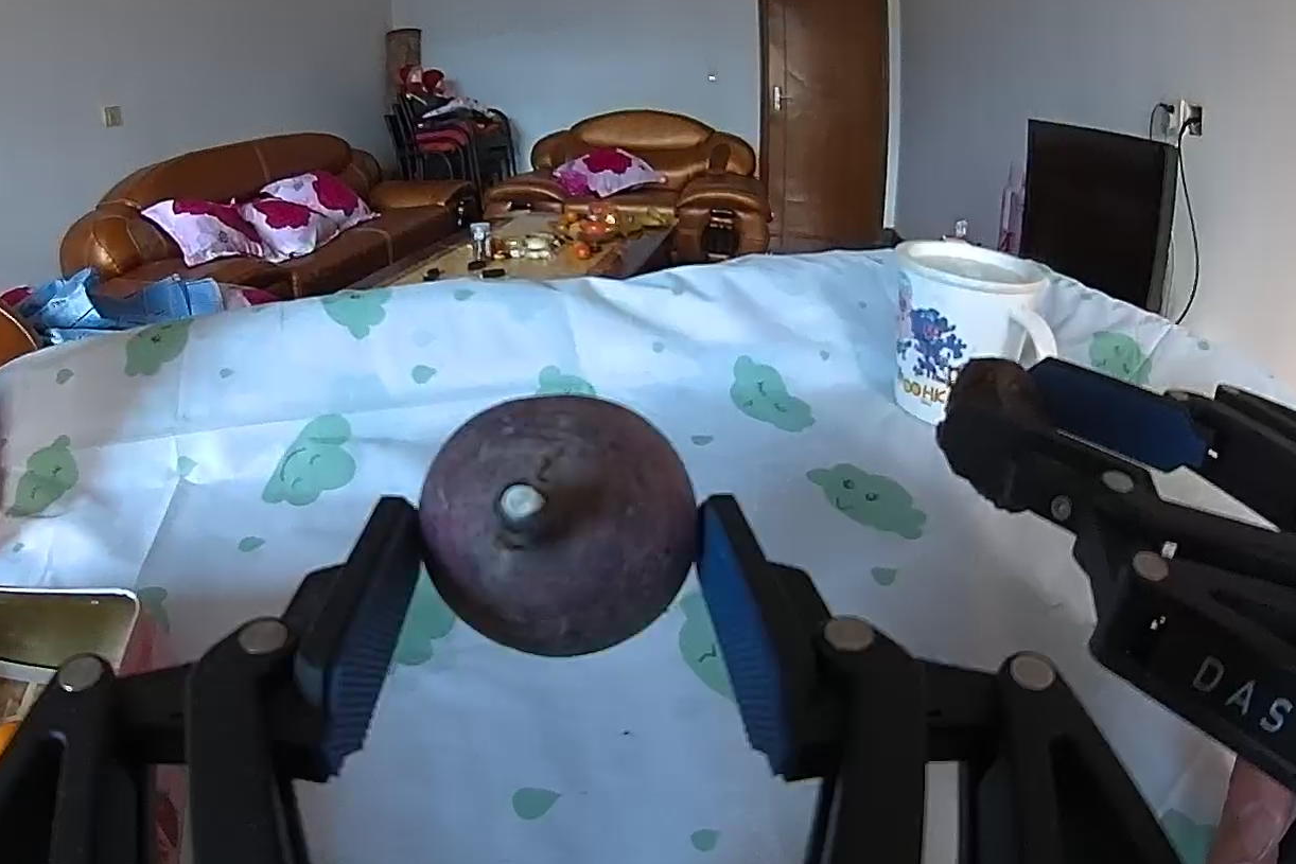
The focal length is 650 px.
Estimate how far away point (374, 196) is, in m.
3.420
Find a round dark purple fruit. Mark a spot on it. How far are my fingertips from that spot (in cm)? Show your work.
Where the fingertips would meet: at (555, 514), depth ≈ 13.1 cm
Round dark purple fruit: at (560, 512), depth ≈ 9.8 cm
Ahead = object depth - fingertip depth = 9.8 - 13.1 = -3.3 cm
Right of the fingertips ≈ 0.1 cm
Down from the fingertips ≈ -0.9 cm
Distance = √(ahead² + right² + down²) = √((-3.3)² + 0.1² + (-0.9)²) = 3.4 cm
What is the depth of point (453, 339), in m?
0.384
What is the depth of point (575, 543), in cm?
9.7
